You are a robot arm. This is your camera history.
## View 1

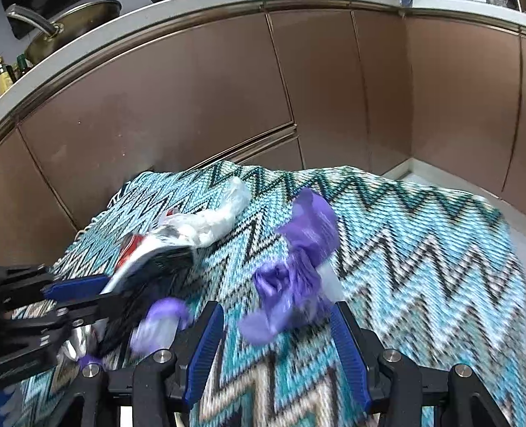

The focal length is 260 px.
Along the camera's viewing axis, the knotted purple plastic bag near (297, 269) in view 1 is 14.2 centimeters out.
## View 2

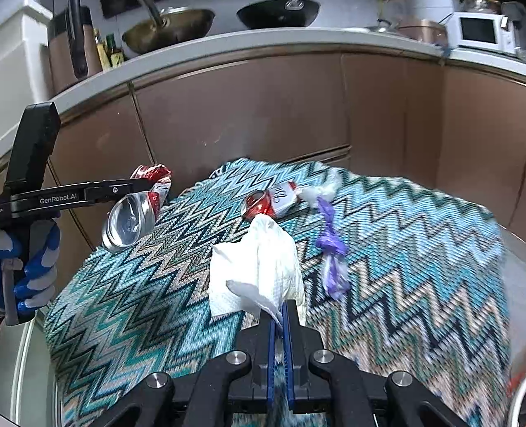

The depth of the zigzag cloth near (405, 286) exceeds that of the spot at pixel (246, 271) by 11.4 centimeters.
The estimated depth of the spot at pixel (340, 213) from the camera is 37.8 centimeters.
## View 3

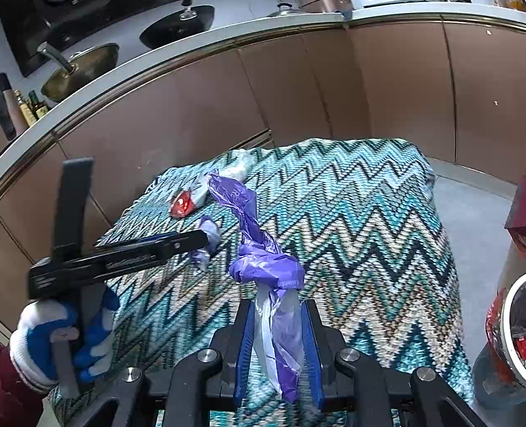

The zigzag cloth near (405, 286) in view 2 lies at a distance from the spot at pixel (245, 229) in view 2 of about 24.2 centimeters.
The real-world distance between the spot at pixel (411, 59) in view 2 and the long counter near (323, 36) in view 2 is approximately 42.3 centimeters.
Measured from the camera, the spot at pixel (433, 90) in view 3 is 77.8 centimeters away.
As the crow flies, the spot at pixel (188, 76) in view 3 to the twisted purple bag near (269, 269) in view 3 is 68.5 centimeters.
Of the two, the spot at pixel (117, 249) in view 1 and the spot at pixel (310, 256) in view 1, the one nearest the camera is the spot at pixel (310, 256) in view 1.
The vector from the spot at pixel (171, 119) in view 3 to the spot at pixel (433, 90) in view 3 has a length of 97.7 centimeters.
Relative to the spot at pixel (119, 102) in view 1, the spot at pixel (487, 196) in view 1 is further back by 29.8 centimeters.
